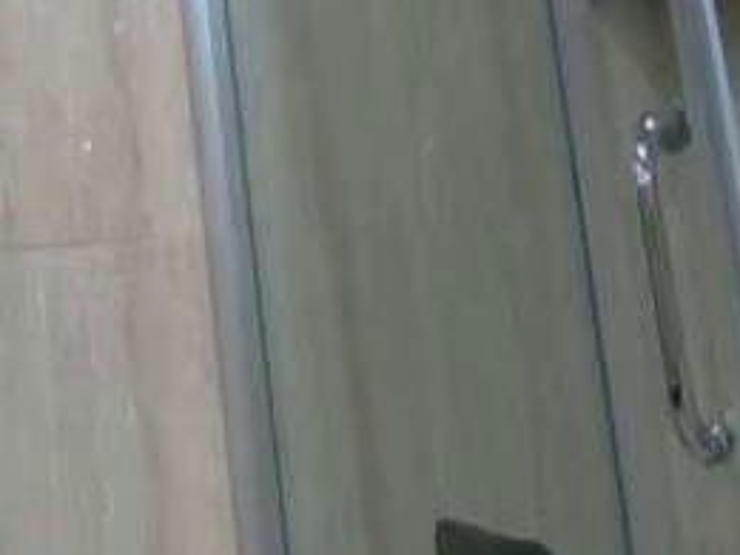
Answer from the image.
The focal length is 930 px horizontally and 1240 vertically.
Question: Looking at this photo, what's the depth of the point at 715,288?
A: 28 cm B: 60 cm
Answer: B

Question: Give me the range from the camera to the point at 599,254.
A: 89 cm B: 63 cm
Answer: B

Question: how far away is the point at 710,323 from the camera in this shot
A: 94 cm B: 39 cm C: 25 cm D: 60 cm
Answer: D

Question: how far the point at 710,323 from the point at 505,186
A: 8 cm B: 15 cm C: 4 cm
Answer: B

